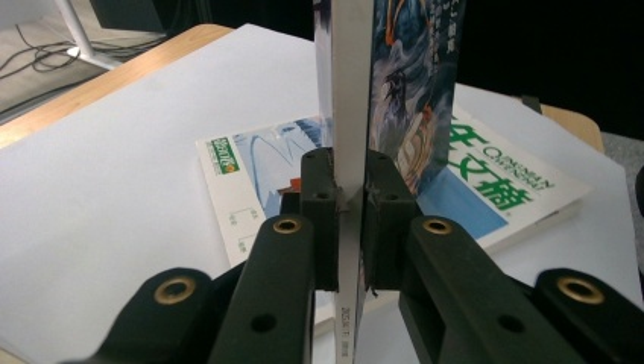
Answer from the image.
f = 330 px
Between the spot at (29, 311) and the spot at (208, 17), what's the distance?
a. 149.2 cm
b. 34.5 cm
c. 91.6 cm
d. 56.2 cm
a.

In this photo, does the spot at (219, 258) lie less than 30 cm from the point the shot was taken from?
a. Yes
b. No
a.

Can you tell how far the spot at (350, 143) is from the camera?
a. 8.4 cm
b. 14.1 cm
a.

